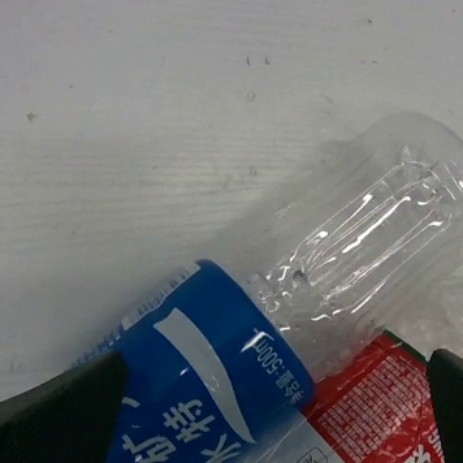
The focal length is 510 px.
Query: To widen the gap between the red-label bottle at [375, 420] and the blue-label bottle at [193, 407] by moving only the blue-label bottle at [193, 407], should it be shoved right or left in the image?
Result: Left.
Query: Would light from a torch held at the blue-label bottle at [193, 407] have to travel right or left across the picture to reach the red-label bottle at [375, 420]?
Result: Right.
